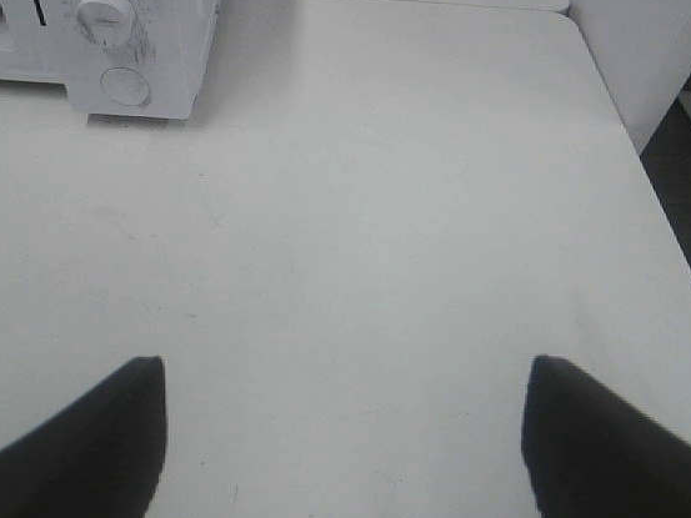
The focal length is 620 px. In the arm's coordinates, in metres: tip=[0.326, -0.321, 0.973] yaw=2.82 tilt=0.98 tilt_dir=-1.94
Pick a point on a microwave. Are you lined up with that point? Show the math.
Microwave: at (119, 33)
Going straight down, the gripper lands: below the image
Error right in the image ≈ -0.137 m
Error up in the image ≈ 0.320 m
Image right, in the arm's axes = (cos(yaw), sin(yaw)) = (cos(2.82), sin(2.82)) = (-0.949, 0.316)
Image up, in the arm's axes = (-sin(yaw), cos(yaw)) = (-0.316, -0.949)
Move = error right × image right + error up × image up = -0.137 × (-0.949, 0.316) + 0.320 × (-0.316, -0.949) = (0.029, -0.347) m
Goal = tip + move = (0.326, -0.321) + (0.029, -0.347) = (0.355, -0.668) m
Distance to move = √(0.029² + (-0.347)²) = 0.348 m
Lined up (within 0.02 m)? 0.348 ≥ 0.02, so no
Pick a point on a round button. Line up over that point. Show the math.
Round button: at (125, 85)
Going straight down, the gripper lands: below the image
Error right in the image ≈ -0.146 m
Error up in the image ≈ 0.332 m
Image right, in the arm's axes = (cos(yaw), sin(yaw)) = (cos(2.82), sin(2.82)) = (-0.949, 0.316)
Image up, in the arm's axes = (-sin(yaw), cos(yaw)) = (-0.316, -0.949)
Move = error right × image right + error up × image up = -0.146 × (-0.949, 0.316) + 0.332 × (-0.316, -0.949) = (0.034, -0.361) m
Goal = tip + move = (0.326, -0.321) + (0.034, -0.361) = (0.360, -0.682) m
Distance to move = √(0.034² + (-0.361)²) = 0.363 m
Lined up to begin with (within 0.02 m)? 0.363 ≥ 0.02, so no
